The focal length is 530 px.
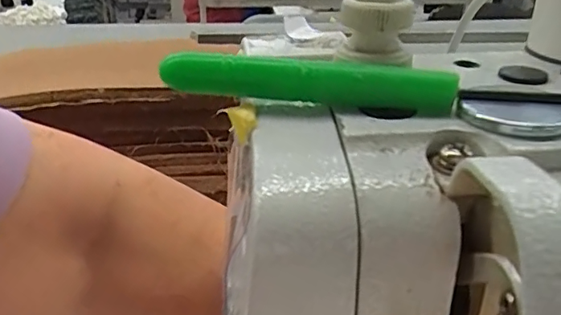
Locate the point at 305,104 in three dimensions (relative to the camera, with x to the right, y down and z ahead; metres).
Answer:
(0.005, -0.012, 0.116)

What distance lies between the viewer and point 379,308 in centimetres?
9.9

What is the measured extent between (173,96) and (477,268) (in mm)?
477

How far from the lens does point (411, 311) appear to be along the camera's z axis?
0.10 metres

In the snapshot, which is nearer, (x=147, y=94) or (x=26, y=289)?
(x=26, y=289)

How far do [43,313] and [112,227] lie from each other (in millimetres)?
54

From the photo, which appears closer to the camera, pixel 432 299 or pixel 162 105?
pixel 432 299

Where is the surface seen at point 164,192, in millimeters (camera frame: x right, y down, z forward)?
(-62, 19, 279)

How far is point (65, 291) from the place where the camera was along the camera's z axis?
0.26m

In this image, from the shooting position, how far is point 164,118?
545mm

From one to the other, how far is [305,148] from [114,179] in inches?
7.16

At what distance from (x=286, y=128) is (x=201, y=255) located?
0.567 ft

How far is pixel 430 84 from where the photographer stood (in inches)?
4.26

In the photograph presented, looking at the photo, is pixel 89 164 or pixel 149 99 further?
pixel 149 99

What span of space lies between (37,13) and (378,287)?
1616mm

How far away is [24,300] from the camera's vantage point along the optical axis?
255 mm

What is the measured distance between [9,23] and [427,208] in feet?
5.41

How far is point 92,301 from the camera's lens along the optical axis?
0.26 m

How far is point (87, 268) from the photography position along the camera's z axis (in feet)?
0.85

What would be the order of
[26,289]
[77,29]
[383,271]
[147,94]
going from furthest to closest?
[77,29] > [147,94] > [26,289] > [383,271]

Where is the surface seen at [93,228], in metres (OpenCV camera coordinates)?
(-0.092, 0.035, 0.258)

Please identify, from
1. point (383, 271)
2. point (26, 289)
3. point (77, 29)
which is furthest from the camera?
point (77, 29)

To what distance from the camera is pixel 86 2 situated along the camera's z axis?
1478 mm
